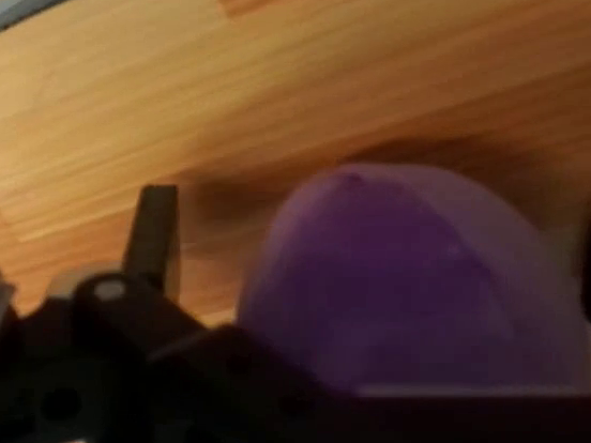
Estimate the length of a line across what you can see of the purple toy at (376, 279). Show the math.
Actual size ≈ 5.4 cm
Endpoints: (251, 279), (569, 279)
Apparent size = 569 - 251 = 318 px
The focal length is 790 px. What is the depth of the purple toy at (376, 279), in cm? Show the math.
Distance = focal length · actual size / apparent size = 790 · 5.4 / 318 = 13.4 cm
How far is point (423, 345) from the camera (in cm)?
11.7
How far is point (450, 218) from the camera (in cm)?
12.7
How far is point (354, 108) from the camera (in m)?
0.151
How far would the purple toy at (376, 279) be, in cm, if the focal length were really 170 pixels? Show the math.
Distance = focal length · actual size / apparent size = 170 · 5.4 / 318 = 2.9 cm
